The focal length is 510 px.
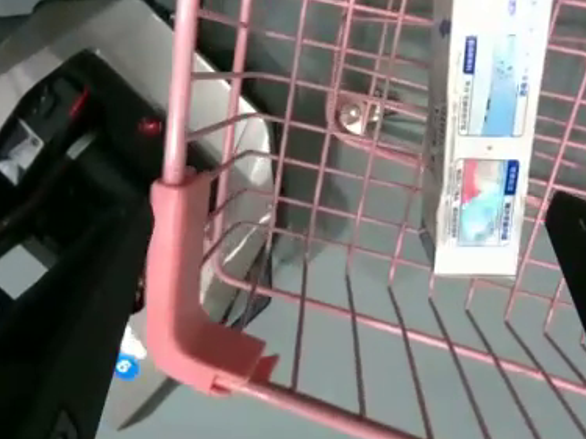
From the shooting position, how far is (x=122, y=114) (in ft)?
2.316

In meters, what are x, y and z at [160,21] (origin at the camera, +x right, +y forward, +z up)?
(-0.168, 0.662, 0.254)

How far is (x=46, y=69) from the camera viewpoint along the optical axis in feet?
2.197

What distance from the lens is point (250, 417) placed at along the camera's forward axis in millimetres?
928

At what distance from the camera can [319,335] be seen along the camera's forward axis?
867 millimetres

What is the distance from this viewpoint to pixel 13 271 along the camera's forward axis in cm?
86.1

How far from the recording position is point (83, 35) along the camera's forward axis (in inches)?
26.01

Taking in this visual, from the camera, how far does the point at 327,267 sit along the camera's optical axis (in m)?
0.843

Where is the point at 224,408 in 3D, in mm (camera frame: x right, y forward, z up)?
(-122, 933, -345)

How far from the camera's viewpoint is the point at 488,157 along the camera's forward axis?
0.226m

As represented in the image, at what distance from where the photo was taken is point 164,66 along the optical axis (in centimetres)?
67.8

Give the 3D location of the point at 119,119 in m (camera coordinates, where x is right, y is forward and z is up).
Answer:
(-0.234, 0.708, 0.137)

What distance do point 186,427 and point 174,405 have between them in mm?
52
